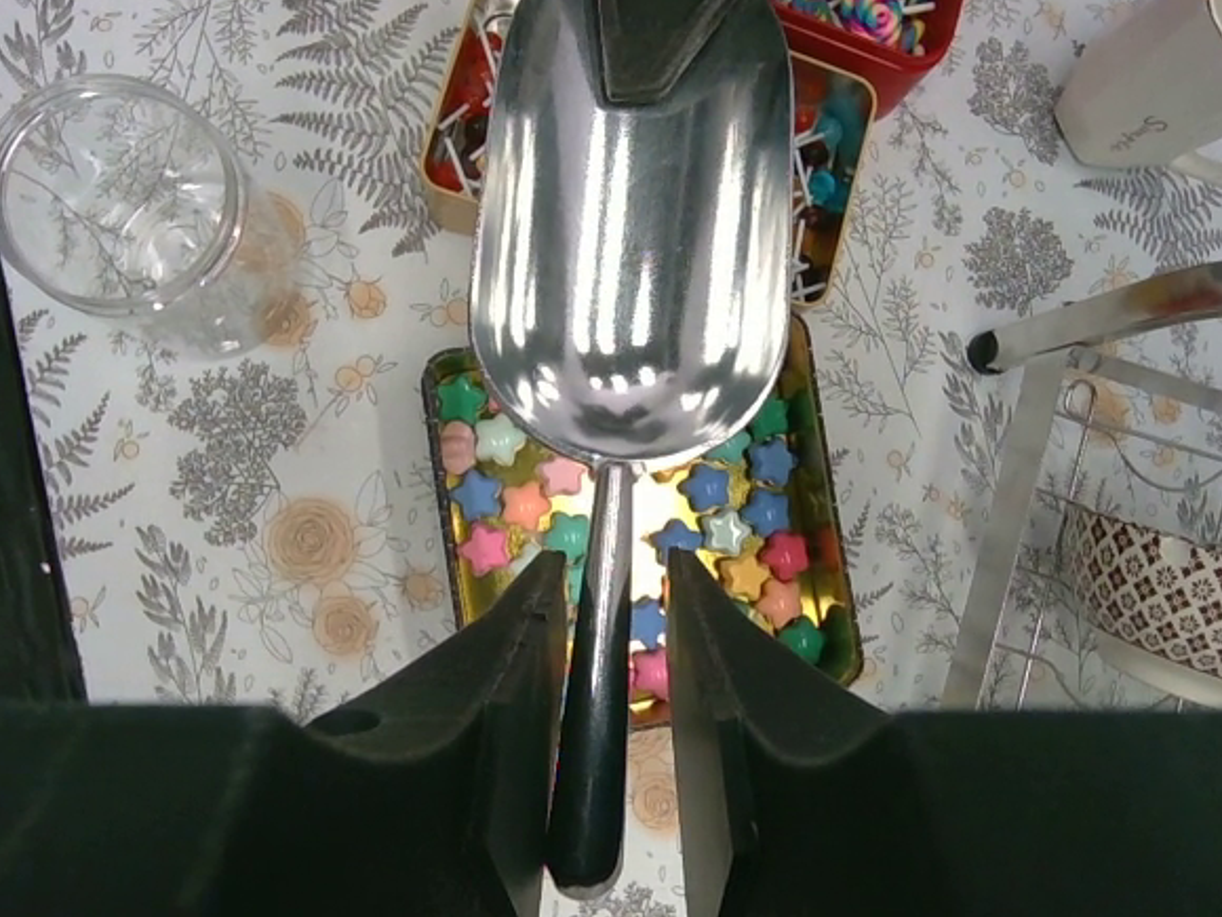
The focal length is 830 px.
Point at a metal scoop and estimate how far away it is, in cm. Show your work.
Location: (631, 247)
Edges: (586, 895), (644, 107)
Apparent size = √((644 - 586)² + (895 - 107)²) = 790 px
Actual size ≈ 13.4 cm
Depth = focal length · actual size / apparent size = 830 · 13.4 / 790 = 14.1 cm
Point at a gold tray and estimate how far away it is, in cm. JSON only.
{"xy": [451, 380], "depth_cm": 37.5}
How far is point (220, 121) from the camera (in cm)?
38.8
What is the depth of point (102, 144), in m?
0.334
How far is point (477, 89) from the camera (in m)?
0.381
